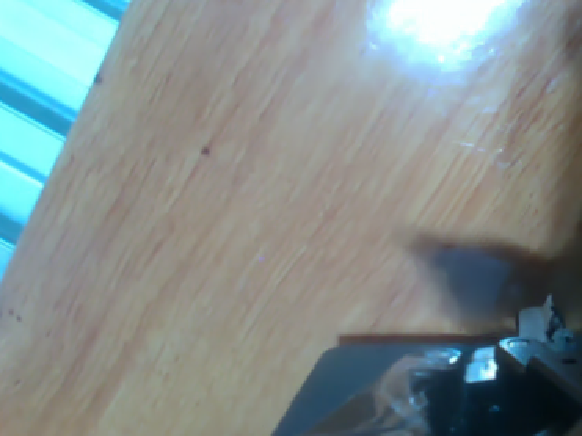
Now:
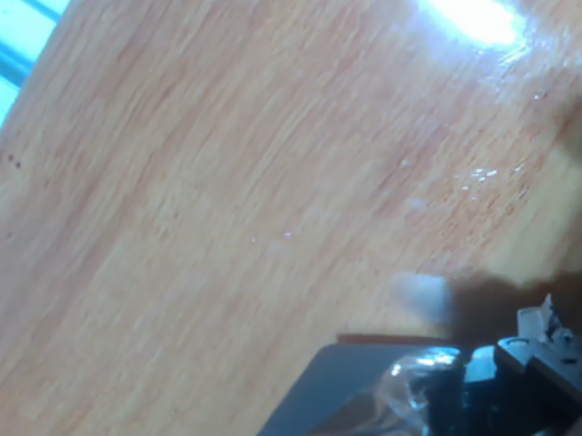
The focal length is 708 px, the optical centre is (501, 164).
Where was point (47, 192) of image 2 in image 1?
[50, 342]
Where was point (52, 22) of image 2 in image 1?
[40, 185]
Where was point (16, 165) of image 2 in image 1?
[17, 318]
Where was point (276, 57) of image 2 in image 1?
[262, 210]
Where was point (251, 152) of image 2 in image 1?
[243, 299]
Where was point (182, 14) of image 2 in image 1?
[166, 173]
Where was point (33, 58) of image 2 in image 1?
[25, 219]
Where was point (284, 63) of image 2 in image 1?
[270, 215]
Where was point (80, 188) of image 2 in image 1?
[81, 338]
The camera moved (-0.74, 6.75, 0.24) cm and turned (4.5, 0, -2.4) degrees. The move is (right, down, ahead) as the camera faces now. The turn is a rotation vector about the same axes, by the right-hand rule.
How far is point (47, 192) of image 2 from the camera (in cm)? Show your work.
Same point in image 1: (50, 342)
Lens distortion: small
With the camera's turn undone = (50, 342) rotated by (-4.5, 0, 2.4) degrees = (32, 383)
Disparity in y = 383 - 192 = 191 px
Pixels from centre = 383 - 164 = 219 px
Depth = (focal length * move down - pixels from centre * move ahead) / disparity = (708 * 6.75 - 219 * 0.24) / 191 = (4779 - 52.56) / 191 = 4726.44 / 191 = 24.7 cm
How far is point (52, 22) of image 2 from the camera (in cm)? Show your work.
Same point in image 1: (40, 185)
Lens distortion: small
With the camera's turn undone = (40, 185) rotated by (-4.5, 0, 2.4) degrees = (36, 221)
Disparity in y = 221 - 22 = 199 px
Pixels from centre = 221 - 164 = 57 px
Depth = (focal length * move down - pixels from centre * move ahead) / disparity = (708 * 6.75 - 57 * 0.24) / 199 = (4779 - 13.68) / 199 = 4765.32 / 199 = 23.9 cm
